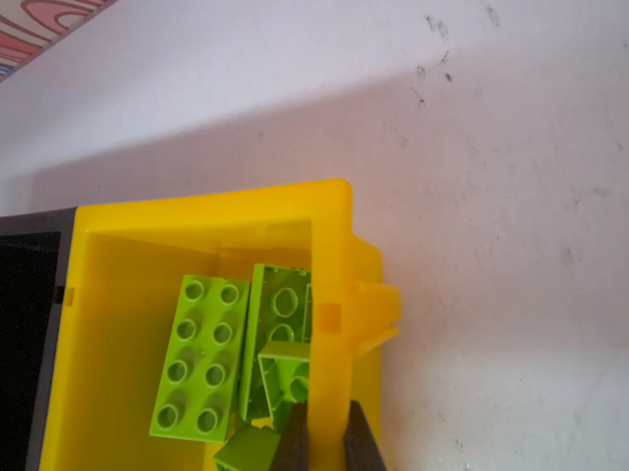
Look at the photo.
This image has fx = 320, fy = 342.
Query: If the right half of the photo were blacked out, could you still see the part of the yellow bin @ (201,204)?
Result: Yes.
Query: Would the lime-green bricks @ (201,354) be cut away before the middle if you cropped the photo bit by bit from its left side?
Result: Yes.
